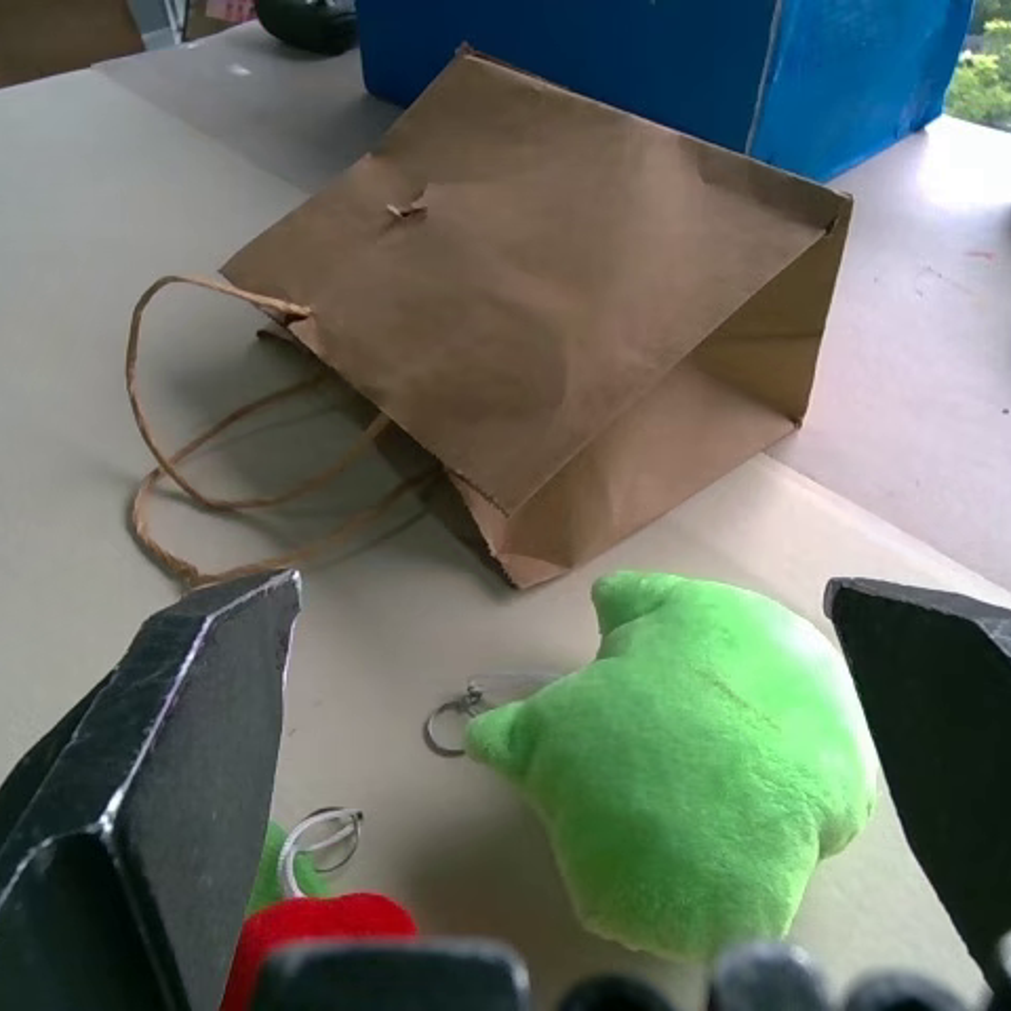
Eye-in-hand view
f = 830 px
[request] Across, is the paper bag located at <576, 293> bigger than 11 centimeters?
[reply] Yes
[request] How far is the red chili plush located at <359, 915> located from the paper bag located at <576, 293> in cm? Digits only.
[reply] 19.6
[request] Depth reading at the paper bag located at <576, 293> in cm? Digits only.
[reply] 27.7
